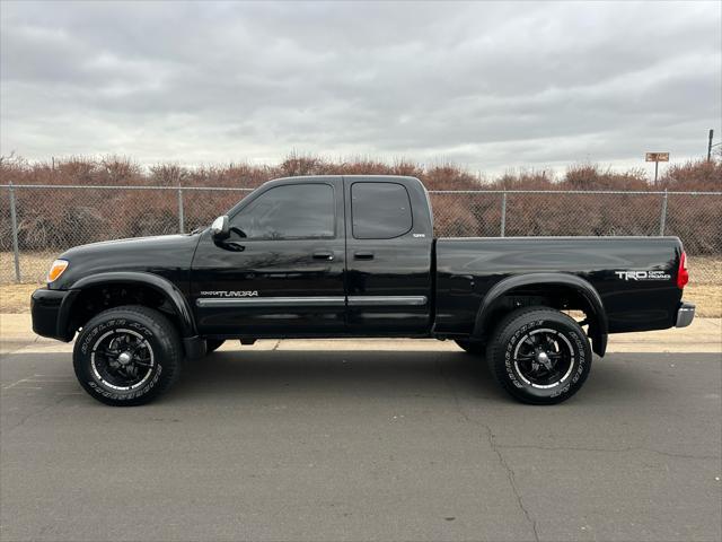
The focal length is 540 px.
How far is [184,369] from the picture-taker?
5.75 m

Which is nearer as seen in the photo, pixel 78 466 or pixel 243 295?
pixel 78 466

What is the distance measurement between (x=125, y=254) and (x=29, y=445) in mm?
1629

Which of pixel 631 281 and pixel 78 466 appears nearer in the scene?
pixel 78 466

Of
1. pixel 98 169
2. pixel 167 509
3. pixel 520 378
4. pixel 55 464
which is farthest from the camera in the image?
pixel 98 169

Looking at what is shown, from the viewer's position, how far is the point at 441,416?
4.37m

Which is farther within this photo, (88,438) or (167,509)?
(88,438)

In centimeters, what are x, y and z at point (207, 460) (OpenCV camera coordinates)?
(-102, 126, 358)

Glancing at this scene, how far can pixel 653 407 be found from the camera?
4.61 metres

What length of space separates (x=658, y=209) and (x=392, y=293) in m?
13.1

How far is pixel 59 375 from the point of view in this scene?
5.49 meters

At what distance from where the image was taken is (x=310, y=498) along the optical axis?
3.08 m

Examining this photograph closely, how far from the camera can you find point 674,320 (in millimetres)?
4738

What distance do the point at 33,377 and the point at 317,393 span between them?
115 inches

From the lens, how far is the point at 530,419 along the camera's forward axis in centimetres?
431

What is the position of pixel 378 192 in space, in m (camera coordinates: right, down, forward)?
(0.16, -0.71, 4.89)

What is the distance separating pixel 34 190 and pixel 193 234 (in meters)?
12.8

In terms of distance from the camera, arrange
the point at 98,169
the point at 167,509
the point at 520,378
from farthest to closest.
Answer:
the point at 98,169 → the point at 520,378 → the point at 167,509

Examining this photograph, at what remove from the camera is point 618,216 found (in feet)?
49.4

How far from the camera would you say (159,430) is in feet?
13.4

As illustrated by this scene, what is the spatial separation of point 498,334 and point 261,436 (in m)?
2.14

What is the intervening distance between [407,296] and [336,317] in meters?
0.65

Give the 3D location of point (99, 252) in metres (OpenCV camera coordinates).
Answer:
(-2.27, -0.16, 4.68)
